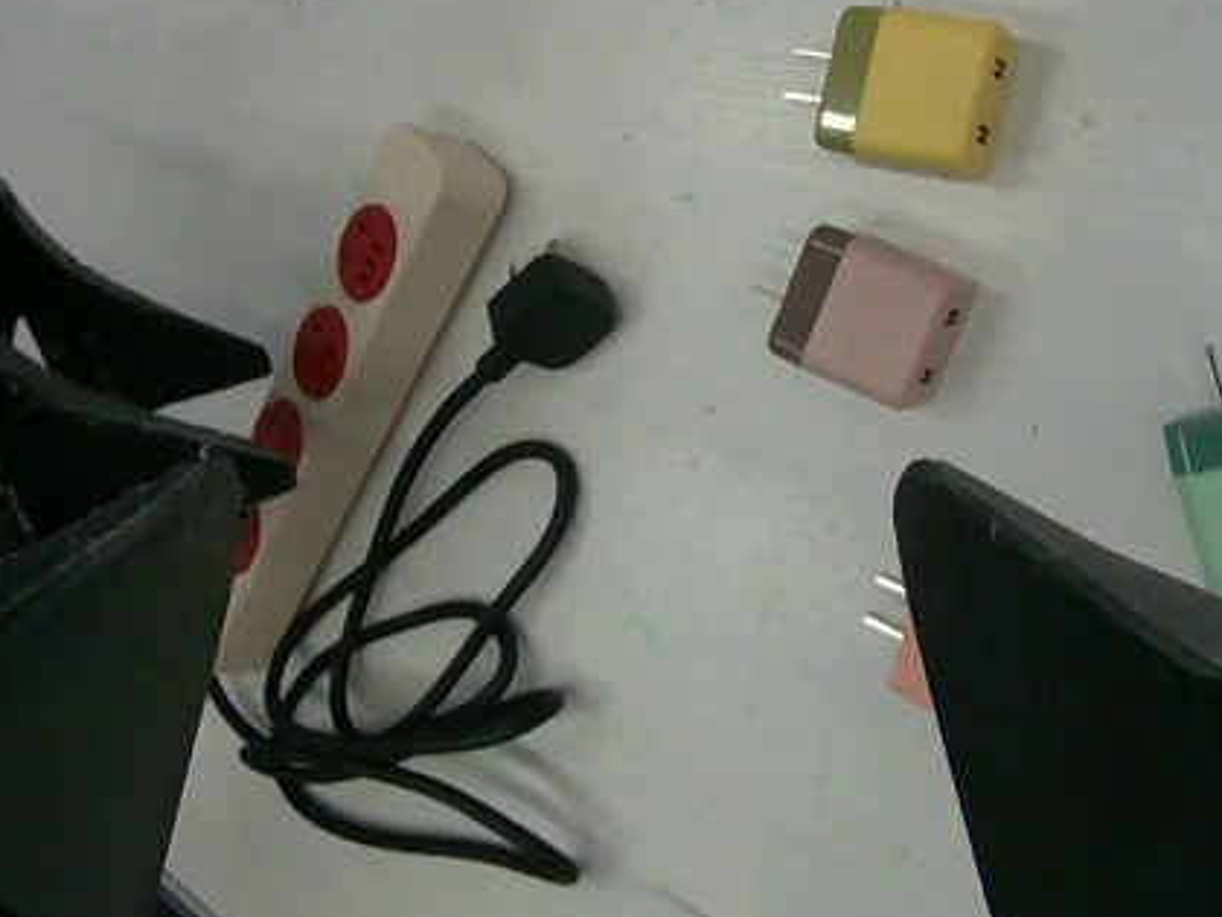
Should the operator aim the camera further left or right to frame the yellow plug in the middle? Right.
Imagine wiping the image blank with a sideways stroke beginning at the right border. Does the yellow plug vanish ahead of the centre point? Yes.
